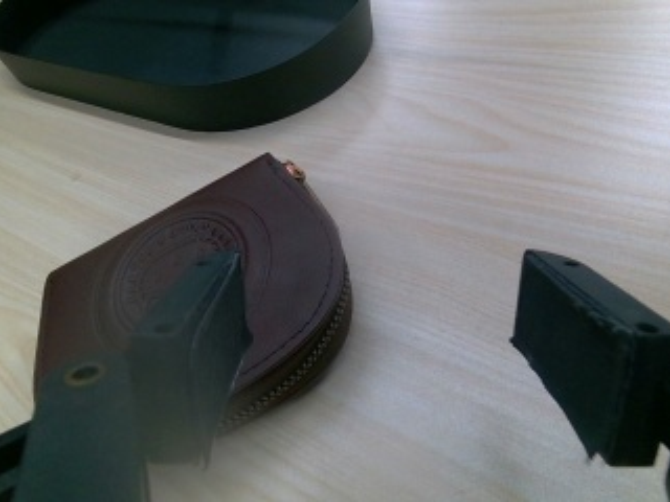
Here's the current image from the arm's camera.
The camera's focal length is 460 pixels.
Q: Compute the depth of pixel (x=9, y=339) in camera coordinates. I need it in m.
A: 0.189 metres.
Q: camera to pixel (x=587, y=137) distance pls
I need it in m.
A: 0.196 metres.
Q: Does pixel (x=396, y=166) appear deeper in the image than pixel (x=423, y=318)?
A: Yes.
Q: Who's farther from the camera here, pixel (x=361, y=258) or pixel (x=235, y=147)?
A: Pixel (x=235, y=147).
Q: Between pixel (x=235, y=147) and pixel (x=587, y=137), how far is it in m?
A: 0.166 metres.
